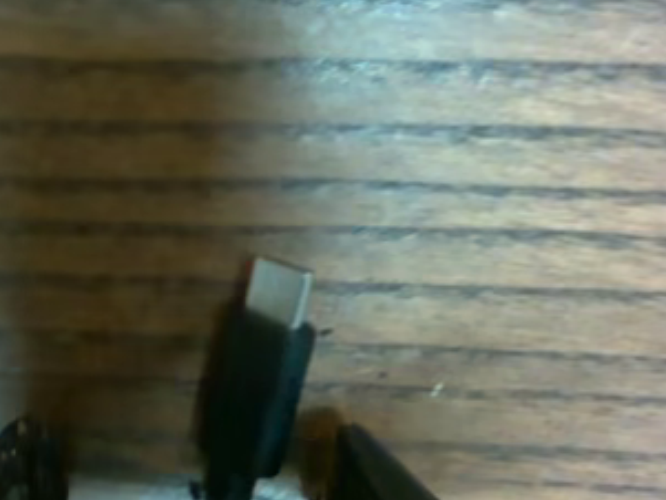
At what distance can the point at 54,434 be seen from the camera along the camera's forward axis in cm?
9.6

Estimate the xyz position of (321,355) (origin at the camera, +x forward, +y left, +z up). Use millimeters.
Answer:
(102, 2, -14)

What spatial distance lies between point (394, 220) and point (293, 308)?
0.018 meters

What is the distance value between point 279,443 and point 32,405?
0.034 m

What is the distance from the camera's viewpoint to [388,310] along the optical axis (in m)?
0.103

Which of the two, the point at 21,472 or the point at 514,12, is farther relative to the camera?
the point at 514,12

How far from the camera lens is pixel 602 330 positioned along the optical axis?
11.0 centimetres

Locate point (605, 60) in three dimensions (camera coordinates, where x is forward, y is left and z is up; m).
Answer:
(0.102, -0.036, 0.025)

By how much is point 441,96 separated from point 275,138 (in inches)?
0.89

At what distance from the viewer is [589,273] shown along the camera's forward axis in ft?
0.354

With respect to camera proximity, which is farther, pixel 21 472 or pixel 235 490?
pixel 235 490

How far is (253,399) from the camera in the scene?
0.098 m

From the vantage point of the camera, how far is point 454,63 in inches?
3.83

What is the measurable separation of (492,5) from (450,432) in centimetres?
5.9

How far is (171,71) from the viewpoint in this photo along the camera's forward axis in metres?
0.089

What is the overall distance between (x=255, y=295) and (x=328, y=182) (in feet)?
0.059

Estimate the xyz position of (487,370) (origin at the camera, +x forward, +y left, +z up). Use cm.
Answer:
(10.8, -2.1, -1.7)

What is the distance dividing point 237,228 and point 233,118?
0.015 metres

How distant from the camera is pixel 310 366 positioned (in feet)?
0.335

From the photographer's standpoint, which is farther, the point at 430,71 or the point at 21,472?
the point at 430,71

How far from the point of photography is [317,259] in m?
0.099
